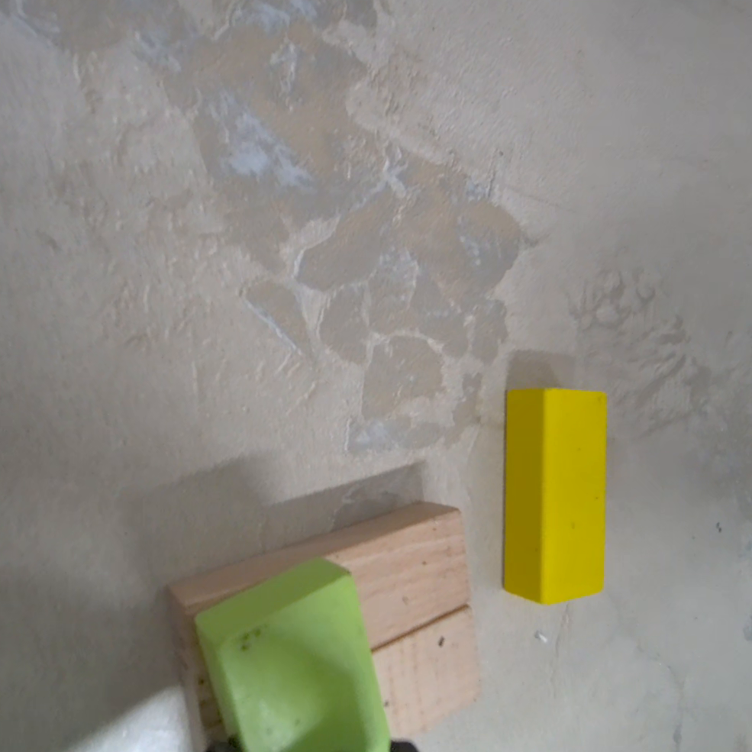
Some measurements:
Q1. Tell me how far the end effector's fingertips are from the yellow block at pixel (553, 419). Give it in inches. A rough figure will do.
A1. 4 in.

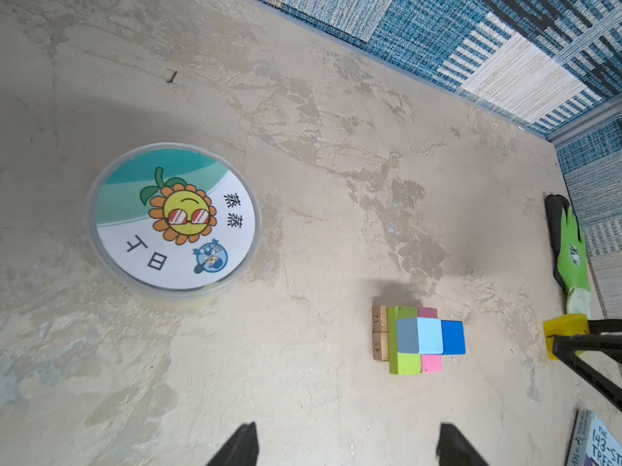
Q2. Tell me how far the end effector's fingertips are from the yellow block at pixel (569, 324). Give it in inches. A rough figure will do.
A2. 10 in.

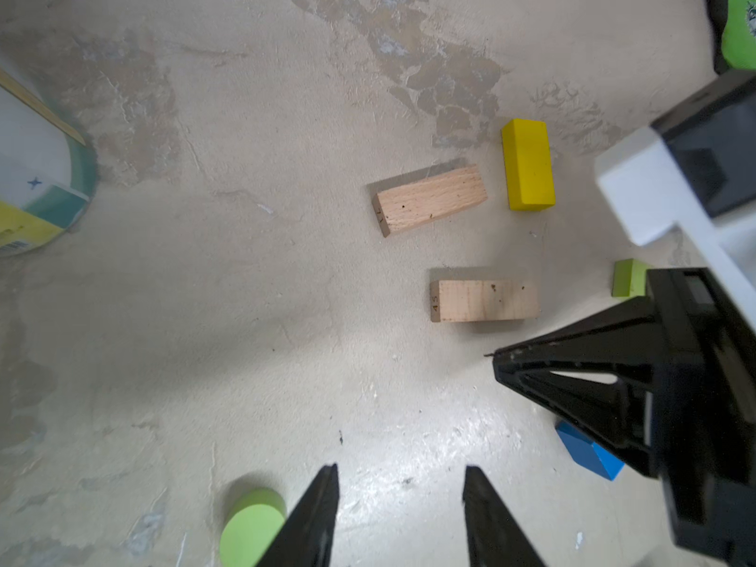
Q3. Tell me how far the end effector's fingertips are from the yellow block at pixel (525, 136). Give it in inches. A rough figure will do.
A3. 9 in.

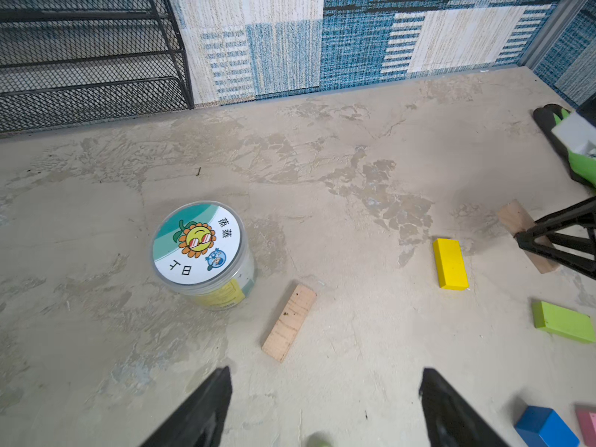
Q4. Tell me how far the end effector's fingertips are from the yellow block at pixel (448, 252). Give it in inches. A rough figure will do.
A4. 11 in.

